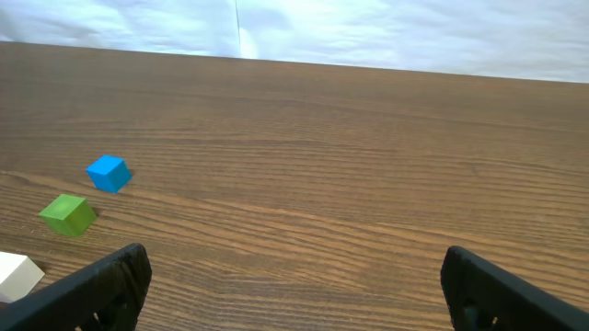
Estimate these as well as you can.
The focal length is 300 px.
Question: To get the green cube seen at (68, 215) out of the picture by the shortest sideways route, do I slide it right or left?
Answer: Left.

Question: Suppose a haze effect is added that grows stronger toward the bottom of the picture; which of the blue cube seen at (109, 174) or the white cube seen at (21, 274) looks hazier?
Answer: The white cube.

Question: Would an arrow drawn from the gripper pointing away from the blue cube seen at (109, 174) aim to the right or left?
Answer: Right.

